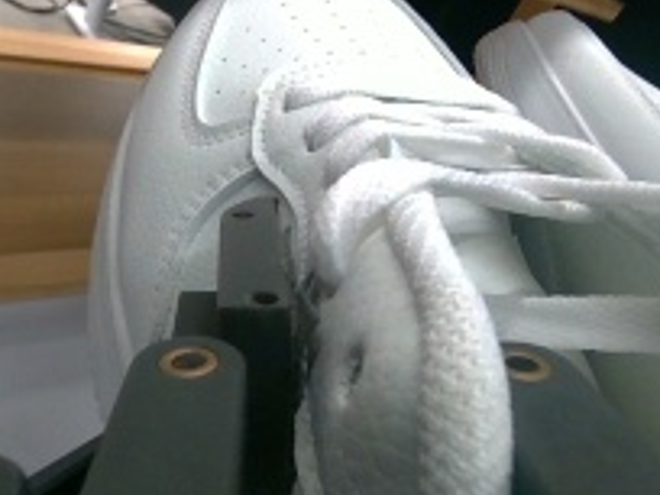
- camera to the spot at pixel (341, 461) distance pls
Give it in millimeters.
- around 80 mm
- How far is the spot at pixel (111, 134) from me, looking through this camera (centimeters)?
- around 42.3 cm
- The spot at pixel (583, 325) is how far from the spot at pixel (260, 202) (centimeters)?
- around 5.5 cm
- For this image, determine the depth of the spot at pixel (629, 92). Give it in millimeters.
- around 289 mm
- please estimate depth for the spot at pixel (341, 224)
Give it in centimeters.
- around 9.9 cm
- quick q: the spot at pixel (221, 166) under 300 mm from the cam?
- yes
